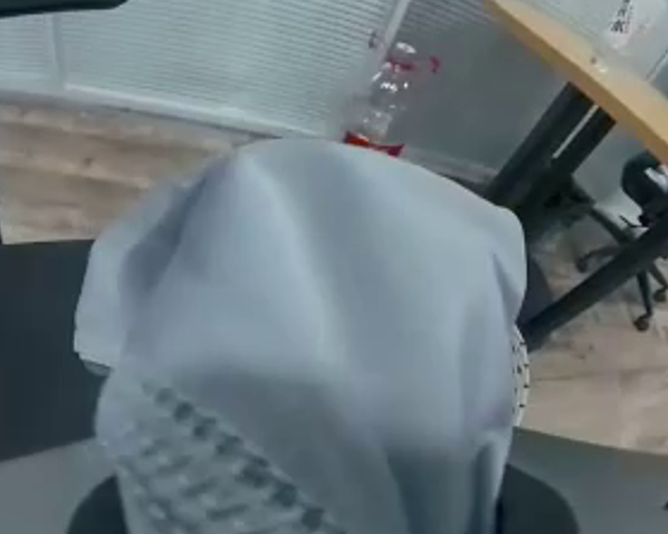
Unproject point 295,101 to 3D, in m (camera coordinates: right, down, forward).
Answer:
(-0.136, -0.596, 1.208)

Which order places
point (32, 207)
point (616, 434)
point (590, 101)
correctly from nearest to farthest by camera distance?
point (590, 101) → point (32, 207) → point (616, 434)

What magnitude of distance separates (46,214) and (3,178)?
0.22 meters

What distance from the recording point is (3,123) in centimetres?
89.6

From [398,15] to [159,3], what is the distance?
744 mm

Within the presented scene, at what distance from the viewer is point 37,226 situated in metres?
0.78

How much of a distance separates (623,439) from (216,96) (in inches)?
73.74

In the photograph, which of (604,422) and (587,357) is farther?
(587,357)

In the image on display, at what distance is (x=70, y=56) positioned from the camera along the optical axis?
3.057 ft

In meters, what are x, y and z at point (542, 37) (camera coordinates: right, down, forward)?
(0.332, -0.349, 0.454)

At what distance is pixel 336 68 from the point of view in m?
1.11

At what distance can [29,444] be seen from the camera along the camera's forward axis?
0.810 ft

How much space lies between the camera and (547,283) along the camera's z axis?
4.216ft

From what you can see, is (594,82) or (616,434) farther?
(616,434)

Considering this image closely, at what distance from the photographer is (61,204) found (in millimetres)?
839

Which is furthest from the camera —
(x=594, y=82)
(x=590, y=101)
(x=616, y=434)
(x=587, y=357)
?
(x=587, y=357)

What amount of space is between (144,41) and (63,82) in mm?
375

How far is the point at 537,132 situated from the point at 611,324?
105.7cm

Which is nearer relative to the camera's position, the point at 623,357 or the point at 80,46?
the point at 80,46

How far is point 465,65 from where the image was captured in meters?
1.11

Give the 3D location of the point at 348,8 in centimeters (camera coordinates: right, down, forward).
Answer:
(5.3, -78.8, 93.8)

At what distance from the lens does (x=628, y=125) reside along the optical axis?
0.39 meters

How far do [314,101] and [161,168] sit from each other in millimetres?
589
